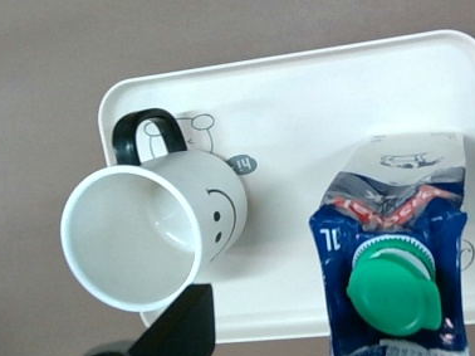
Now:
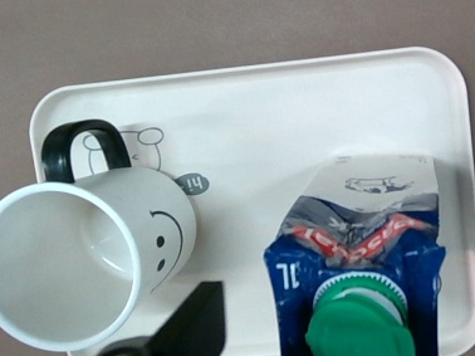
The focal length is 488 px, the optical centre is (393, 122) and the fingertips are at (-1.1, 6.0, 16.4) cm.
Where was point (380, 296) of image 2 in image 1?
[410, 255]
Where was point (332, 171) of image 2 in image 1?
[368, 149]
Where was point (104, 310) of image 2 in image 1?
[170, 277]
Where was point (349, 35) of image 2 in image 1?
[380, 21]
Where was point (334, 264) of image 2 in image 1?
[370, 229]
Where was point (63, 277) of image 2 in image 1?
[134, 248]
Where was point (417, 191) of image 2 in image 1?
[446, 166]
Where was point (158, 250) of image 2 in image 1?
[215, 224]
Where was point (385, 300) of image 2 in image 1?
[414, 258]
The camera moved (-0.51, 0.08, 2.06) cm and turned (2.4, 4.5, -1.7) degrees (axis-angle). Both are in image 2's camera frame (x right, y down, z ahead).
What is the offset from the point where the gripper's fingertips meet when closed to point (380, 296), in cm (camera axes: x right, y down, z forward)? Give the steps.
In image 1: (410, 255)
Lens distortion: small
With the camera's turn undone = (410, 255) rotated by (-2.4, -4.5, 1.7) degrees = (367, 277)
Disparity in y = 277 − 296 = -19 px
Pixels from centre = 277 − 122 = 155 px
Depth = (focal length × move down − pixels from centre × move ahead) ÷ disparity = (488 × 0.08 − 155 × 2.06) ÷ (-19) = (39.04 − 319.3) ÷ (-19) = -280.26 ÷ (-19) = 14.8 cm
Right of the camera = (x − centre x) × depth ÷ focal length = (380 − 393) × 14.8 ÷ 488 = -0.4 cm
Down from the camera = (y − centre y) × depth ÷ focal length = (296 − 122) × 14.8 ÷ 488 = 5.3 cm
Offset = (right, down, depth) − fingertips = (-0.4, 5.3, 14.8) − (-1.1, 6.0, 16.4) = (0.7, -0.7, -1.6) cm
Between the fingers? yes
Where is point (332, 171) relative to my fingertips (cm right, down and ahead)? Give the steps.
In image 1: (368, 149)
Lens distortion: small
With the camera's turn undone = (368, 149) rotated by (-2.4, -4.5, 1.7) degrees = (328, 169)
Disparity in x = 328 − 332 = -4 px, too small to triangulate
Estimated depth ≈ 31.2 cm
Right of the camera = (x − centre x) × depth ÷ focal length = (332 − 393) × 31.2 ÷ 488 = -3.9 cm
Down from the camera = (y − centre y) × depth ÷ focal length = (171 − 122) × 31.2 ÷ 488 = 3.1 cm
Offset = (right, down, depth) − fingertips = (-3.9, 3.1, 31.2) − (-1.1, 6.0, 16.4) = (-2.8, -2.9, 14.8) cm
Between the fingers? no
